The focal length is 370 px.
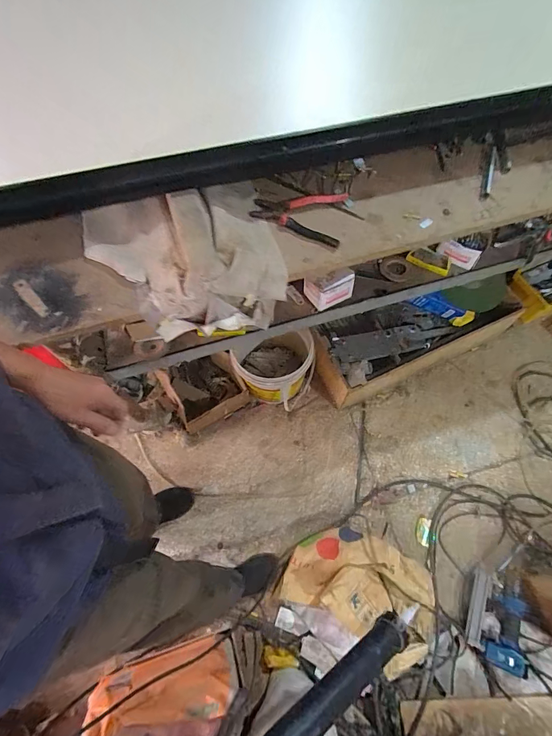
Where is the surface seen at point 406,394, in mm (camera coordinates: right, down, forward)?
(531, 108, 1504)

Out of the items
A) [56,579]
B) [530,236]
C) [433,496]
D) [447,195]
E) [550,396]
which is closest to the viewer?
[56,579]

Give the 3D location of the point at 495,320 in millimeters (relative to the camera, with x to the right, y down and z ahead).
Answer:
(836, -181, 1408)

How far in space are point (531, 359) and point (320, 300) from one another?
1.117m

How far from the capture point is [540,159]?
863 millimetres

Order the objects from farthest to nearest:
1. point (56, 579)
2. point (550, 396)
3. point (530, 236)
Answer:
point (550, 396)
point (530, 236)
point (56, 579)

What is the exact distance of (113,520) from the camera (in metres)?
0.528

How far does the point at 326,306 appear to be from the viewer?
1049 millimetres

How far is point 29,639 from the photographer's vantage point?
0.367m

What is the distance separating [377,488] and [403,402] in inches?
14.18

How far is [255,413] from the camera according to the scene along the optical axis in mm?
1466

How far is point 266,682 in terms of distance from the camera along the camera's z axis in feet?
3.444

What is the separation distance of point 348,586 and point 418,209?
1.024 metres

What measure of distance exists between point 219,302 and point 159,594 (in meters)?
0.548

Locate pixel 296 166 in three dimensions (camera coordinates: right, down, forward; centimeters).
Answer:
(4.4, -42.4, 78.0)

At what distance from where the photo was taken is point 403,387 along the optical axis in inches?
59.72

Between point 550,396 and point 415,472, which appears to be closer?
point 415,472

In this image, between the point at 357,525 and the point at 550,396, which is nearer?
the point at 357,525

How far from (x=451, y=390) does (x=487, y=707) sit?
0.992m

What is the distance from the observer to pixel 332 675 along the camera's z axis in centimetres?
61.2

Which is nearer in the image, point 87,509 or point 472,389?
point 87,509

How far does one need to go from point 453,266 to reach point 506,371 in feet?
2.288

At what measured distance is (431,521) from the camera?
1301mm
